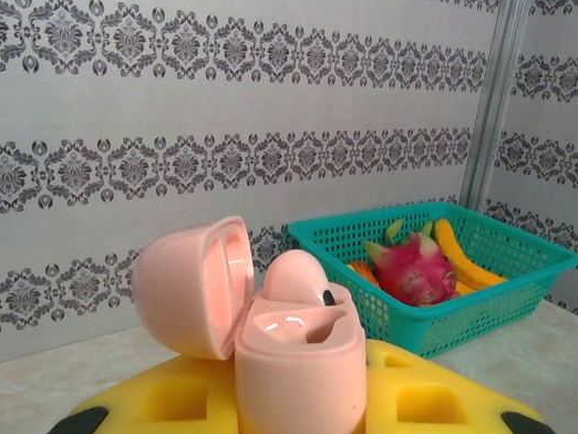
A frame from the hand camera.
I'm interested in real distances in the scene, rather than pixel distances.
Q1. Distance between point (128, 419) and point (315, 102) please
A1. Approximately 56.5 centimeters

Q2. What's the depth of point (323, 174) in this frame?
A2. Approximately 64.3 centimeters

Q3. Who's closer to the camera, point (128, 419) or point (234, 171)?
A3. Point (128, 419)

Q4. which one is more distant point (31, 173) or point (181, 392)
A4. Point (31, 173)

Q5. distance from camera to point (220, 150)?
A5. Approximately 53.9 centimeters

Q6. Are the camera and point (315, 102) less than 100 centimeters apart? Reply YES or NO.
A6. YES

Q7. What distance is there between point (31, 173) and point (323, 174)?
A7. Approximately 37.2 centimeters

